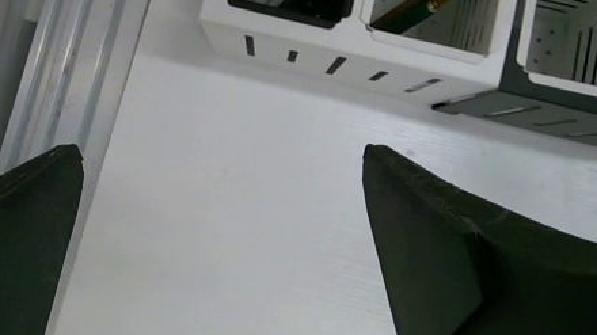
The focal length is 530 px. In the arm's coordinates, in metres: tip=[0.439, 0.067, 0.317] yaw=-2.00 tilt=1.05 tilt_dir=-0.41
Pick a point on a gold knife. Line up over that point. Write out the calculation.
Gold knife: at (419, 6)
Where the gripper would land: (243, 176)
Offset right in the picture ≈ 0.125 m
Offset up in the picture ≈ 0.113 m
Picture right, in the arm's axes = (cos(yaw), sin(yaw)) = (cos(-2.00), sin(-2.00)) = (-0.416, -0.909)
Picture up, in the arm's axes = (-sin(yaw), cos(yaw)) = (0.909, -0.416)
Move = offset right * picture right + offset up * picture up = 0.125 * (-0.416, -0.909) + 0.113 * (0.909, -0.416) = (0.051, -0.161) m
Target = tip + move = (0.439, 0.067) + (0.051, -0.161) = (0.490, -0.094) m
Distance to move = sqrt(0.051^2 + (-0.161)^2) = 0.169 m
Lined up before the move (within 0.02 m)? 0.169 >= 0.02, so no
